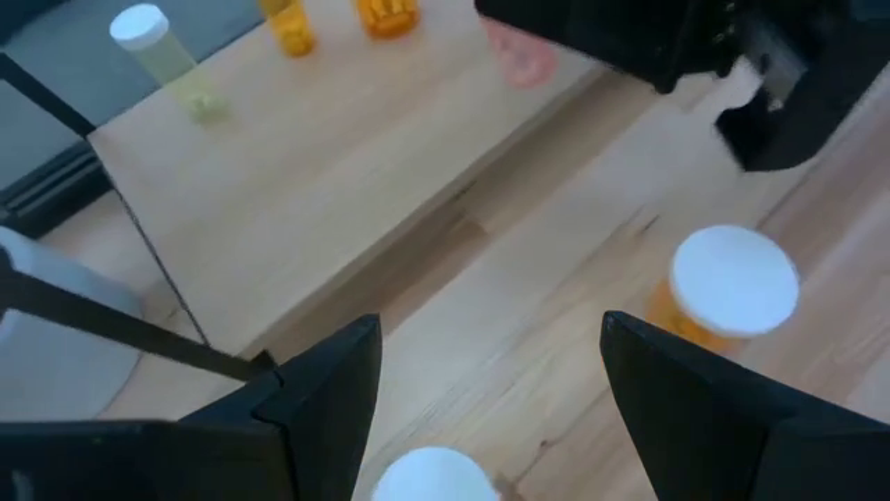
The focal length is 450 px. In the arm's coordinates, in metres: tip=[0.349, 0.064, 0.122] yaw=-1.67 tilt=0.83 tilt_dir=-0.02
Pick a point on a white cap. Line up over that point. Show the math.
White cap: pixel (438, 479)
Where the gripper would land: (493, 414)
Offset right in the picture ≈ -0.020 m
Offset up in the picture ≈ -0.030 m
Picture right, in the arm's axes = (cos(yaw), sin(yaw)) = (cos(-1.67), sin(-1.67)) = (-0.099, -0.995)
Picture up, in the arm's axes = (-sin(yaw), cos(yaw)) = (0.995, -0.099)
Move = offset right * picture right + offset up * picture up = -0.020 * (-0.099, -0.995) + (-0.030) * (0.995, -0.099) = (-0.028, 0.023) m
New position = tip + move = (0.349, 0.064) + (-0.028, 0.023) = (0.321, 0.087) m
Distance to move = sqrt((-0.028)^2 + 0.023^2) = 0.036 m
Lined up already (within 0.02 m)? 0.036 >= 0.02, so no
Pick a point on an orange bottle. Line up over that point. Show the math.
Orange bottle: pixel (723, 284)
Where the gripper would land: (493, 414)
Offset right in the picture ≈ 0.090 m
Offset up in the picture ≈ 0.036 m
Picture right, in the arm's axes = (cos(yaw), sin(yaw)) = (cos(-1.67), sin(-1.67)) = (-0.099, -0.995)
Picture up, in the arm's axes = (-sin(yaw), cos(yaw)) = (0.995, -0.099)
Move = offset right * picture right + offset up * picture up = 0.090 * (-0.099, -0.995) + 0.036 * (0.995, -0.099) = (0.027, -0.093) m
New position = tip + move = (0.349, 0.064) + (0.027, -0.093) = (0.376, -0.029) m
Distance to move = sqrt(0.027^2 + (-0.093)^2) = 0.097 m
Lined up already (within 0.02 m)? 0.097 >= 0.02, so no
